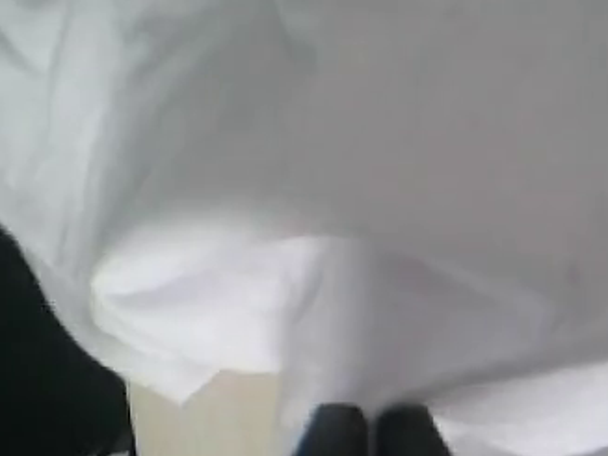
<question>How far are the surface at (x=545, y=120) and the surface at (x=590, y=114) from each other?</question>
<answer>around 8 mm</answer>
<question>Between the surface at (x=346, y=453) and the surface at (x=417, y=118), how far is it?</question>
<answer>around 91 mm</answer>
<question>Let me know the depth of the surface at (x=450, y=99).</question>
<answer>around 175 mm</answer>
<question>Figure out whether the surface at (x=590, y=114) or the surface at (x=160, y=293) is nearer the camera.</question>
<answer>the surface at (x=590, y=114)</answer>
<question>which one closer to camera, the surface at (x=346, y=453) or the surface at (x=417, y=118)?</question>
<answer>the surface at (x=346, y=453)</answer>
